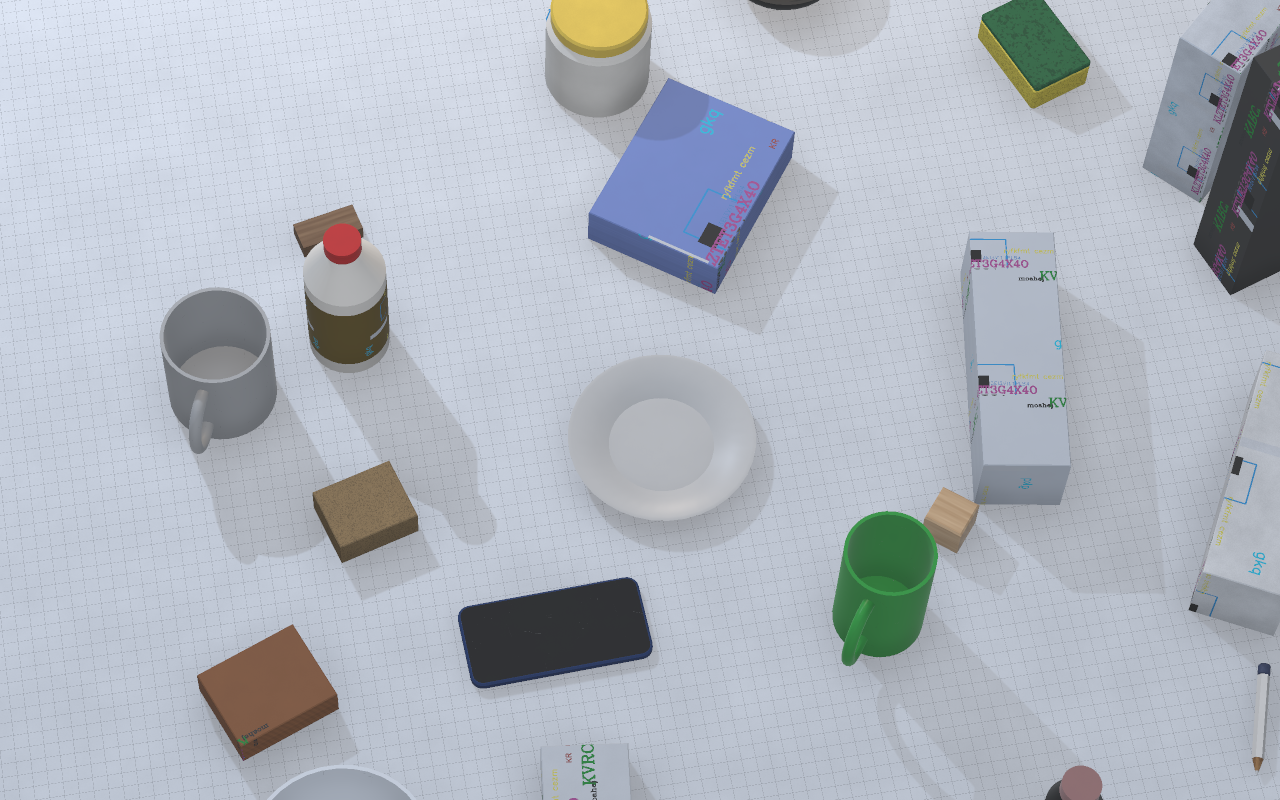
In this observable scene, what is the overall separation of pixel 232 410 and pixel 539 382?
10.03 inches

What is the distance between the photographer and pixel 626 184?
2.993 metres

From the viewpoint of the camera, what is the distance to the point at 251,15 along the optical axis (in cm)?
311.3

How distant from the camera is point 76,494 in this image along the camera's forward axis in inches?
113.57

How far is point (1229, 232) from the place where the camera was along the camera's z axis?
9.705 ft

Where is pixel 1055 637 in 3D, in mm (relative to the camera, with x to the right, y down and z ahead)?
(329, 188, 2852)

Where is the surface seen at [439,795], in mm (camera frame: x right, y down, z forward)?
(-154, 304, 2770)

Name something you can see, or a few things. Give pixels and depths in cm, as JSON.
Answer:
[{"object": "bottle", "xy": [346, 301], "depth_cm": 284.9}, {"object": "mug", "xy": [218, 364], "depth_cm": 294.1}]

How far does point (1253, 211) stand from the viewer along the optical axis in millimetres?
2901

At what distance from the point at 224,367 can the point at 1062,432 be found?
0.681m

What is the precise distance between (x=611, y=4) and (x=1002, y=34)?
34.5 centimetres

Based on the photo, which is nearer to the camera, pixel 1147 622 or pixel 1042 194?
pixel 1147 622

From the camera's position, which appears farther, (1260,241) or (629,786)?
(1260,241)

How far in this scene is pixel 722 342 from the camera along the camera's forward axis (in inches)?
116.99

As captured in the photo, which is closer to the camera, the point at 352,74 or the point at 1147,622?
the point at 1147,622

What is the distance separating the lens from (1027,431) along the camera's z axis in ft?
9.390

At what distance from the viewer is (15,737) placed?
109.53 inches

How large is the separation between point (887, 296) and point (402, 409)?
0.415m
